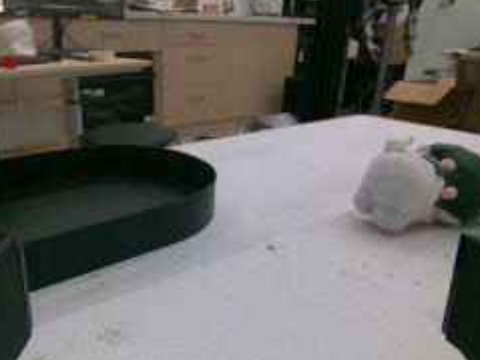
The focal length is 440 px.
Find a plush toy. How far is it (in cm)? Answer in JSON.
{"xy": [432, 184], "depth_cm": 29.1}
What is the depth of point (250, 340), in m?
0.20
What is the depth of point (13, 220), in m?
0.32
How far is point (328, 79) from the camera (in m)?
1.49
